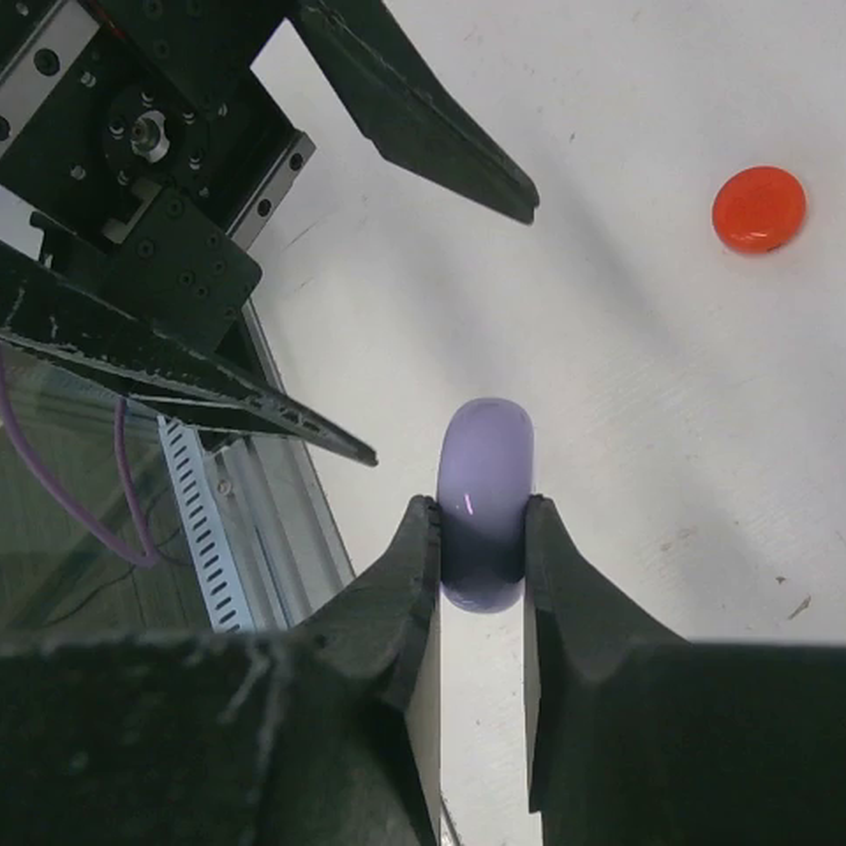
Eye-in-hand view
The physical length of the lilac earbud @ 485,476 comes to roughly 46 mm.
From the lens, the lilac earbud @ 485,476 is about 138 mm away.
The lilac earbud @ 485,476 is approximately 17 mm in width.
